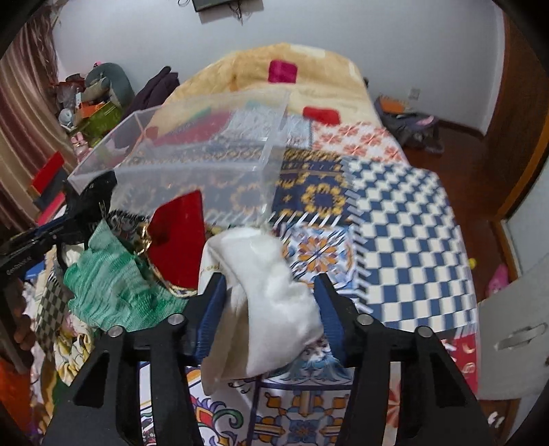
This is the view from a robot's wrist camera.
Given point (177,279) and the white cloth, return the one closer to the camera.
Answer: The white cloth
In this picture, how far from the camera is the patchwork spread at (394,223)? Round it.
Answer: 0.18 m
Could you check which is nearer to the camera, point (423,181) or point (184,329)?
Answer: Point (184,329)
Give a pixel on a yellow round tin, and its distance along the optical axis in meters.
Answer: I can't answer that: there isn't a yellow round tin in the photo.
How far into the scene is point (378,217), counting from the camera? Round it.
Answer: 0.18 m
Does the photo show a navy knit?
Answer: No
